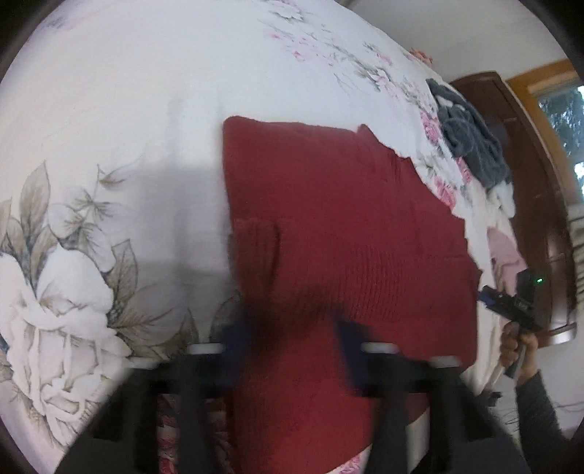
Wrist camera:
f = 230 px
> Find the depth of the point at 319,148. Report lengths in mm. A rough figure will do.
206 millimetres
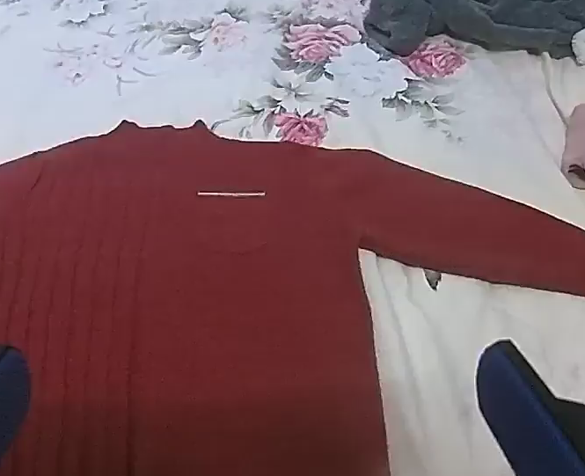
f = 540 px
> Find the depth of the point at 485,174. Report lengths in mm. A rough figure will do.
730 millimetres
